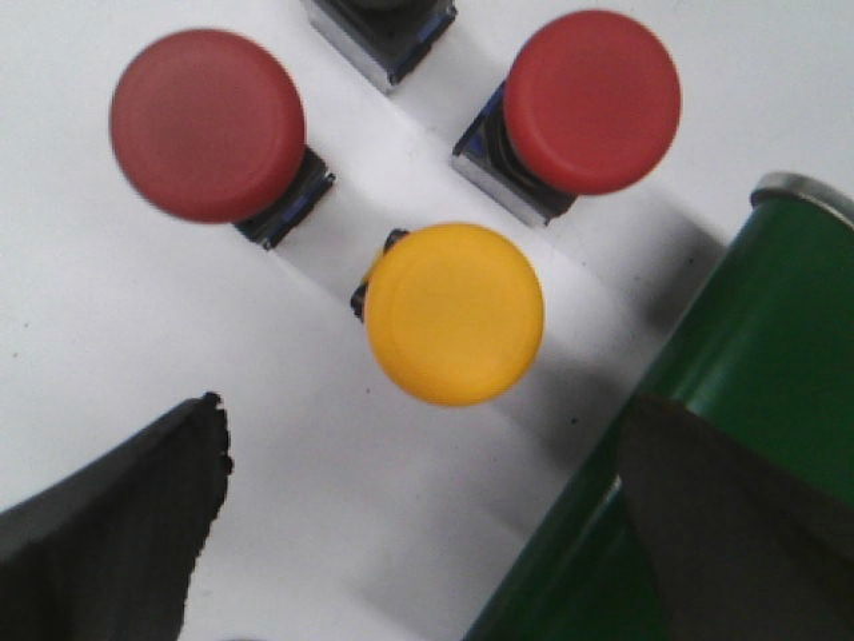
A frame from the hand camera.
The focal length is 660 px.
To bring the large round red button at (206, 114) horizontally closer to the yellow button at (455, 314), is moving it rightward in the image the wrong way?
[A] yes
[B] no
B
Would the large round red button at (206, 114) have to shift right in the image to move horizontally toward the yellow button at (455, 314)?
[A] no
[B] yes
B
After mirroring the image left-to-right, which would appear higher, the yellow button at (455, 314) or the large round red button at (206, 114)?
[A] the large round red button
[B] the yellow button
A
